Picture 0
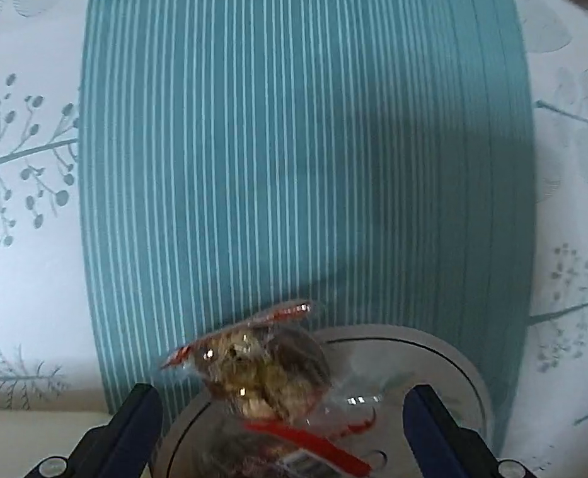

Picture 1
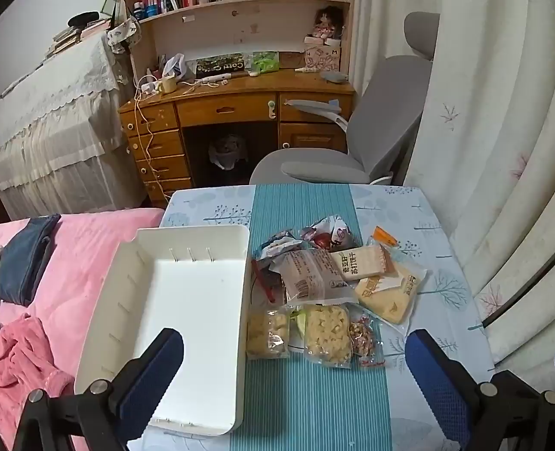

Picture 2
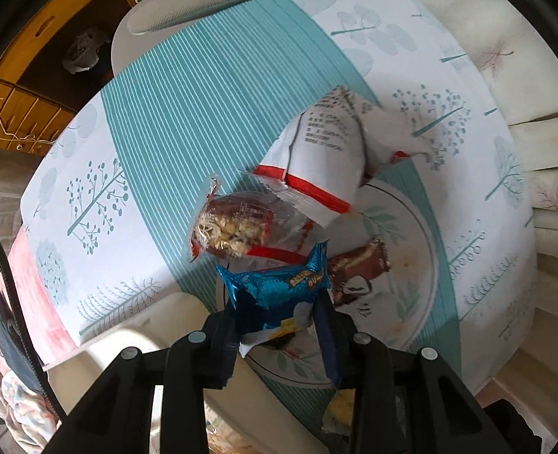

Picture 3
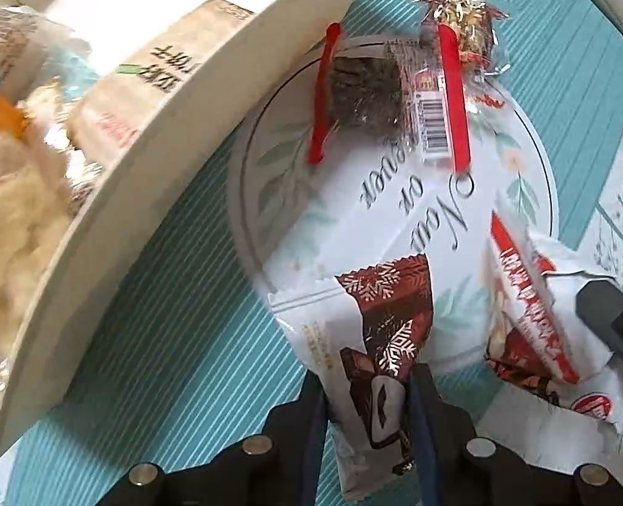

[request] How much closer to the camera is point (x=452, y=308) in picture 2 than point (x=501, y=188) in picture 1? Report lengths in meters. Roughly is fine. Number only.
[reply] 0.15
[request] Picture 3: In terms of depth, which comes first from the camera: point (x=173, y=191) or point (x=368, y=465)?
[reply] point (x=368, y=465)
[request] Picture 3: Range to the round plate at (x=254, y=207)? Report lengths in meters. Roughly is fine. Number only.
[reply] 0.19
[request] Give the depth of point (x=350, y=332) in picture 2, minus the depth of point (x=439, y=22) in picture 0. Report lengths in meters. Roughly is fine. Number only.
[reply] -0.09
